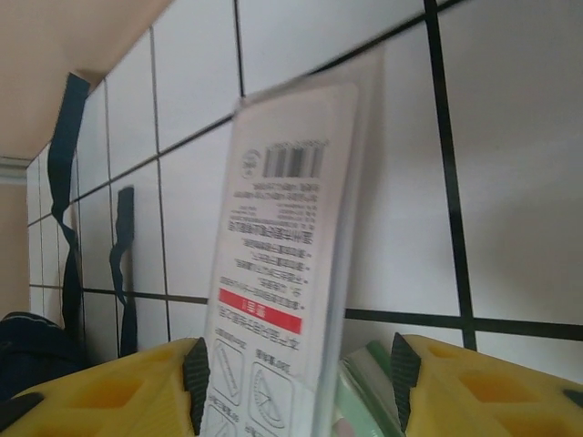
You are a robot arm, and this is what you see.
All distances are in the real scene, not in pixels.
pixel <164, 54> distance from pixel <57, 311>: 38.9 centimeters
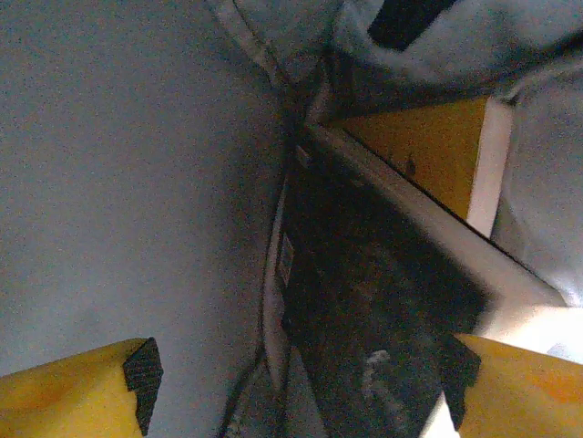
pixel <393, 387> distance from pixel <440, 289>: 4.4 centimeters
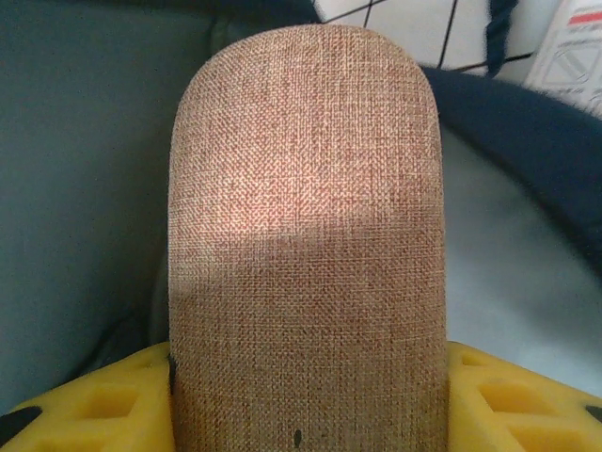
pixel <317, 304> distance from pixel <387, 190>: 2.5 centimeters
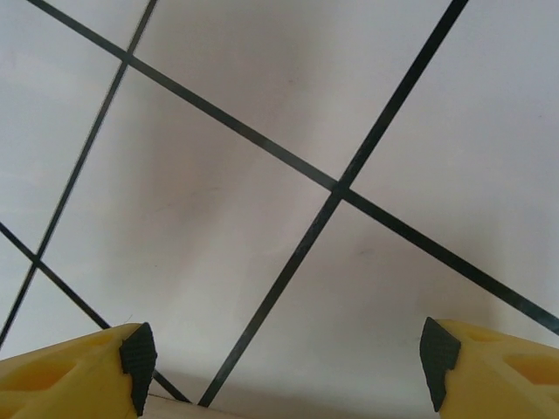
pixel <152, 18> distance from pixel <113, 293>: 11.1 centimeters
